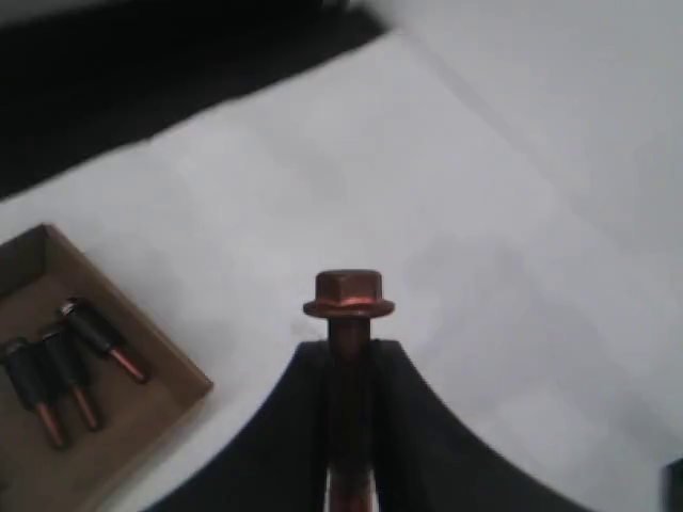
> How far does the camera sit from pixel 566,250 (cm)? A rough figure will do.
Around 60 cm.
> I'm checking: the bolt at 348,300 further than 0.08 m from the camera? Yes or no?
Yes.
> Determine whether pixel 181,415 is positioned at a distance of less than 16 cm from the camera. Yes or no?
No.
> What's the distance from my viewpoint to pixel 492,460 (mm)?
Around 71 mm.
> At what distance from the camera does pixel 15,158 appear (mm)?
Around 409 mm.
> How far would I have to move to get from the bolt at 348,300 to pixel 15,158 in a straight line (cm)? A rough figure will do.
Around 40 cm.
